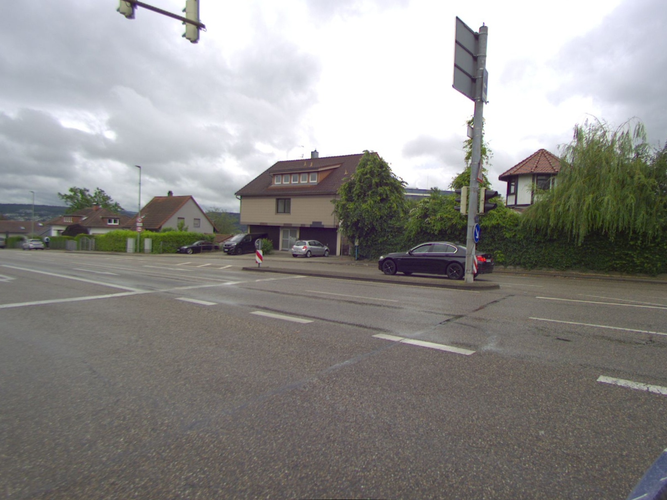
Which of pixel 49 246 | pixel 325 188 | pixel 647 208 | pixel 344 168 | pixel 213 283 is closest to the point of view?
pixel 213 283

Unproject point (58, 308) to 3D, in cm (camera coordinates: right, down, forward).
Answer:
(-573, 117, 881)

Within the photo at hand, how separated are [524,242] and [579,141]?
5.83m

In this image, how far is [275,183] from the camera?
43.7 metres

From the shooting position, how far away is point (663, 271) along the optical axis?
61.9ft

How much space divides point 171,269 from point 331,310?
13.3 metres

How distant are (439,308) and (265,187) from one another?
122 feet

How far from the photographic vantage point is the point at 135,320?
294 inches

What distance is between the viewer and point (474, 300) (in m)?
9.76

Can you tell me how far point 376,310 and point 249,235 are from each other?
33688 mm

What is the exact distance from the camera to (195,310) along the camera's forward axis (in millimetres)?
8528

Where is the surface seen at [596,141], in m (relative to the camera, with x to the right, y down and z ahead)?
(13.05, -5.18, 20.13)

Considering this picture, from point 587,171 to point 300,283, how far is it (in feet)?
51.9

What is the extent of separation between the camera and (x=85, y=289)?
39.3 ft

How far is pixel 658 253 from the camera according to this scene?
62.1 ft

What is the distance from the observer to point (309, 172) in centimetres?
4062

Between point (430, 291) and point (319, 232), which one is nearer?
point (430, 291)

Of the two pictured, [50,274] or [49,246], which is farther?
[49,246]

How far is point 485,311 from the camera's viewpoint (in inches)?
322

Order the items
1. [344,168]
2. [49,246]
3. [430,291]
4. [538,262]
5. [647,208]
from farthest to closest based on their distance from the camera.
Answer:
[49,246]
[344,168]
[538,262]
[647,208]
[430,291]

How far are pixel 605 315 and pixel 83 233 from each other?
69.7 m

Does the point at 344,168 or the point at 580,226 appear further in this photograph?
the point at 344,168

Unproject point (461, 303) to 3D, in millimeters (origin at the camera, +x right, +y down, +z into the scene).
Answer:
(2865, 1159, 9180)
